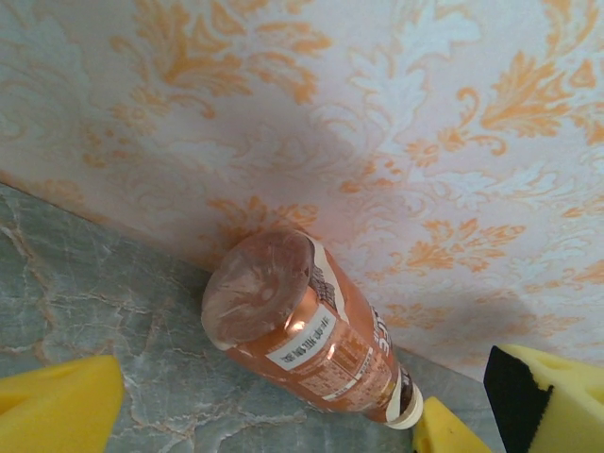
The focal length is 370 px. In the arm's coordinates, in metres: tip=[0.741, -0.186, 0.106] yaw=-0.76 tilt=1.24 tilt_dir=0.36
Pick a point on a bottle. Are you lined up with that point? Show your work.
Bottle: at (286, 313)
Going straight down, the gripper lands at: (136, 395)
Offset right in the image ≈ 0.017 m
Offset up in the image ≈ 0.023 m
Image right, in the arm's axes = (cos(yaw), sin(yaw)) = (cos(-0.76), sin(-0.76)) = (0.725, -0.689)
Image up, in the arm's axes = (-sin(yaw), cos(yaw)) = (0.689, 0.725)
Move = offset right × image right + offset up × image up = 0.017 × (0.725, -0.689) + 0.023 × (0.689, 0.725) = (0.028, 0.005) m
Goal = tip + move = (0.741, -0.186) + (0.028, 0.005) = (0.769, -0.181) m
Length of the move = √(0.028² + 0.005²) = 0.028 m
Lined up (within 0.02 m)? 0.028 ≥ 0.02, so no
